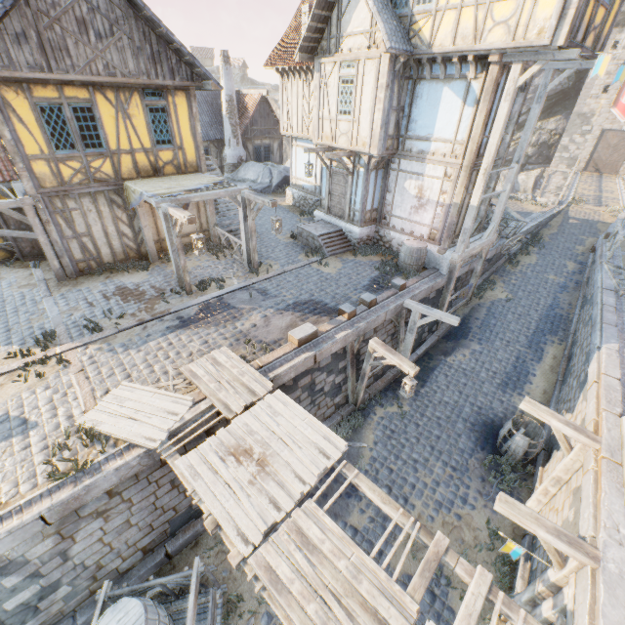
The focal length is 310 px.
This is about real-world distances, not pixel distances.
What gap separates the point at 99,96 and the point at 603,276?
19253 mm

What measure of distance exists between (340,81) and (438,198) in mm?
5941

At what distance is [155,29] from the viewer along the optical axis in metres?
9.65

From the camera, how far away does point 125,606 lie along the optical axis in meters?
5.25

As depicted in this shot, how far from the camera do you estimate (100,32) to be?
8.97 m

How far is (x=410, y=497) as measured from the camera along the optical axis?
8586 millimetres

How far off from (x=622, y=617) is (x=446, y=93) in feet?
42.4

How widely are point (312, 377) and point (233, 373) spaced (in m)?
2.49

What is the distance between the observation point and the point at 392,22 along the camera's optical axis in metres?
9.77

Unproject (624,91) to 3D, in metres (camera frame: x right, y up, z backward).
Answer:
(29.64, 21.01, -29.69)

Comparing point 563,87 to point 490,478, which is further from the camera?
point 563,87

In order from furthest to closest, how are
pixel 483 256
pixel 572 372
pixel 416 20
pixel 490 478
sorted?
pixel 483 256 → pixel 572 372 → pixel 416 20 → pixel 490 478

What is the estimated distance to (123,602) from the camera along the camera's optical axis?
5305 mm

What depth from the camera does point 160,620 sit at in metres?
5.30

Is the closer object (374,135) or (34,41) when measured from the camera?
(34,41)

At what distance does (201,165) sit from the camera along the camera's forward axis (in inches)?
500

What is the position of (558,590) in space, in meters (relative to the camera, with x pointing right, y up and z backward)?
(4.17, -4.71, -5.30)

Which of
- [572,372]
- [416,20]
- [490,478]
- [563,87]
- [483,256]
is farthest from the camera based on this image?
[563,87]

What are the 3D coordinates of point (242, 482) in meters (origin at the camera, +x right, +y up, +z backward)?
(-1.19, -2.90, -5.32)

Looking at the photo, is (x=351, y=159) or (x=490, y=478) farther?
(x=351, y=159)

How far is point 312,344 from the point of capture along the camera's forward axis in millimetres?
8680

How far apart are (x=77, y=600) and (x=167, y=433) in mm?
3799

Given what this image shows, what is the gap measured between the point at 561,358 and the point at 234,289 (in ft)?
43.0
